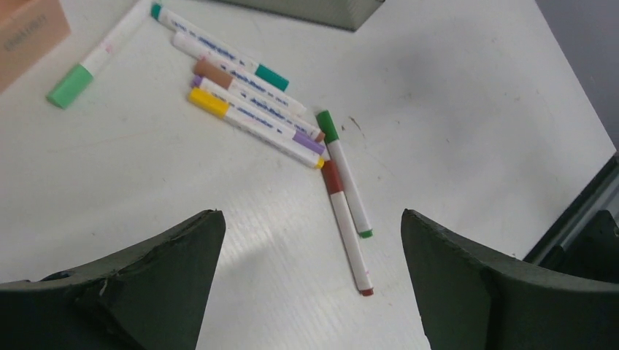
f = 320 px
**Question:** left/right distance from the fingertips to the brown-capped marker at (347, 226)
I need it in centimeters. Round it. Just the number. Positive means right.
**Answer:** 3

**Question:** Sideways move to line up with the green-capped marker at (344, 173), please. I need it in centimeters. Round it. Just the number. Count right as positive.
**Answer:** 3

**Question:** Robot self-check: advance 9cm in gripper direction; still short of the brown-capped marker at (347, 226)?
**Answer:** no

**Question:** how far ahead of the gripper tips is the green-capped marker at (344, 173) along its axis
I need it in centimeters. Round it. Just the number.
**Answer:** 11

